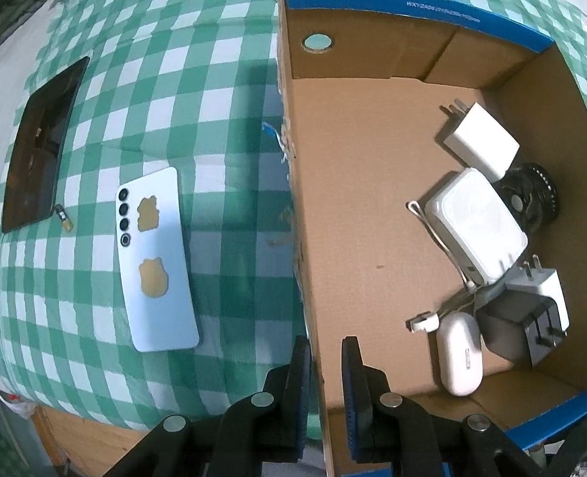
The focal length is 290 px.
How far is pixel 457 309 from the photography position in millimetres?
208

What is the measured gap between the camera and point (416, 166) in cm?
22.9

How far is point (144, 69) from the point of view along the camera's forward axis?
0.847 ft

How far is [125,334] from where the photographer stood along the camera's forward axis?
0.236m

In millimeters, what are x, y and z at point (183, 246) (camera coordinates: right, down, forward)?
(-97, 5, 240)

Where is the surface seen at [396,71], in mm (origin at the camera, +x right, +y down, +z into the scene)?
(91, -160, 227)

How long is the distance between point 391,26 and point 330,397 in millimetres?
304

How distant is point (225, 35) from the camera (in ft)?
0.829

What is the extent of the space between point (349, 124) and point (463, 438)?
0.238 metres

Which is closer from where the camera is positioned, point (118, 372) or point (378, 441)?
point (378, 441)

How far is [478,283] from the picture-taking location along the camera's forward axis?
0.207 metres

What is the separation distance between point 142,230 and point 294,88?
18.9 centimetres

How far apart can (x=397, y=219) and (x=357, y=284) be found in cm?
6.3

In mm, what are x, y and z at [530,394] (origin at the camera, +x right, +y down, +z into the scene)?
(199, 128, 154)

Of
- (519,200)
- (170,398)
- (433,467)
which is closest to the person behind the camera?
(433,467)

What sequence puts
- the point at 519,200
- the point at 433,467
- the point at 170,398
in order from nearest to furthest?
the point at 433,467 → the point at 519,200 → the point at 170,398

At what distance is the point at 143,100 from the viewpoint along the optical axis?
0.255 metres

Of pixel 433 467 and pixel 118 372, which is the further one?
pixel 118 372

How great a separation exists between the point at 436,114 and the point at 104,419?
0.496 metres

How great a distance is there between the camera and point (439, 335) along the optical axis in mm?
203

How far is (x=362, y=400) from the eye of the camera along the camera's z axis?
0.071 m

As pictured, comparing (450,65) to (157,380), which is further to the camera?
(157,380)

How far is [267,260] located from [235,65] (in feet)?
0.648
